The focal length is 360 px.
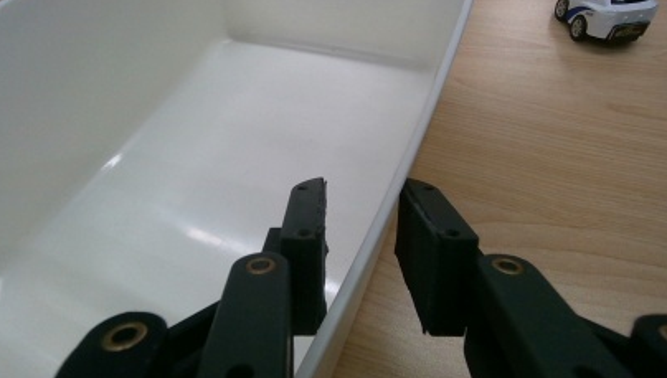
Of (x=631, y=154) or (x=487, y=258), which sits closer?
(x=487, y=258)

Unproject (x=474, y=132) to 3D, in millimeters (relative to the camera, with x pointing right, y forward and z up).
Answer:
(85, 216, 34)

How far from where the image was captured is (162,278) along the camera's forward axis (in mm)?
184

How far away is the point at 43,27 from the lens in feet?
0.61

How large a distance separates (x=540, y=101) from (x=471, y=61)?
55mm

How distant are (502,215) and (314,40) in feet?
0.60

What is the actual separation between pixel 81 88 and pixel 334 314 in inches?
8.65

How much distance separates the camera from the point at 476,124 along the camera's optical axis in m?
0.22

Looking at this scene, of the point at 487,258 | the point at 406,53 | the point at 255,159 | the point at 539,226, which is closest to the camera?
the point at 487,258

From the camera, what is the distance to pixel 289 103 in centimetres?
25.0

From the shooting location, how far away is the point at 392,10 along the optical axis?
9.17 inches

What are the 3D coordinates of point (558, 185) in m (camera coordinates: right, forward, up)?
(0.120, 0.190, 0.002)

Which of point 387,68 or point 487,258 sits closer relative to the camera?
point 487,258

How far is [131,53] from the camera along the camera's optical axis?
9.13 inches

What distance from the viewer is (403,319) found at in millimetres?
159

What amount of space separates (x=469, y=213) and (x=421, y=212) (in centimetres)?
11.4

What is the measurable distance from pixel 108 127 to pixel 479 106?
238 millimetres

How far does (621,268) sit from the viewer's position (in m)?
0.16

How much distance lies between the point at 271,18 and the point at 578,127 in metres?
0.22

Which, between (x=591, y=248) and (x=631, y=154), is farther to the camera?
(x=631, y=154)

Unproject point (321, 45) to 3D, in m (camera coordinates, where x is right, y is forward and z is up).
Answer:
(-0.009, 0.271, 0.109)

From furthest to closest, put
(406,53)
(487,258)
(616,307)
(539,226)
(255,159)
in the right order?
(406,53) > (255,159) > (539,226) > (616,307) > (487,258)

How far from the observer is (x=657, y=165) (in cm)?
19.2
